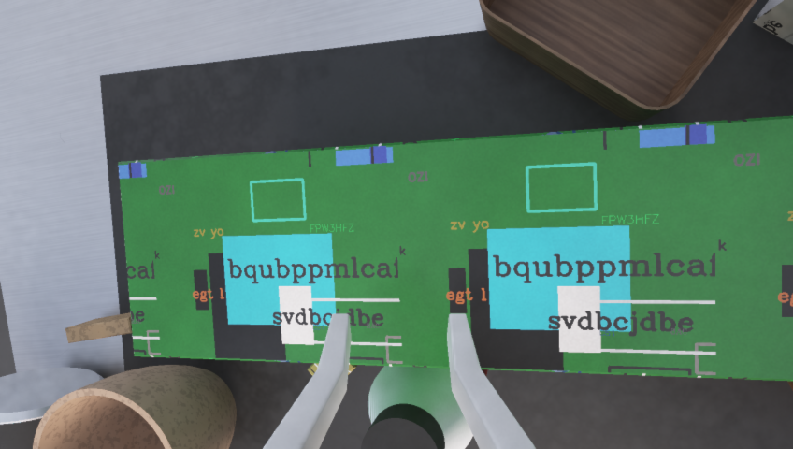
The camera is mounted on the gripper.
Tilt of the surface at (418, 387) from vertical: 23 degrees
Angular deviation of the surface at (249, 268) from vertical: 90 degrees
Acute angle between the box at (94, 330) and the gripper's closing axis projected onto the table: 12 degrees
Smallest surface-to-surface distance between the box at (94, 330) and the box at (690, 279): 11.5 cm
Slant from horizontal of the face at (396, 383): 67 degrees
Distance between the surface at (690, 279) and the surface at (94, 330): 35.8 cm
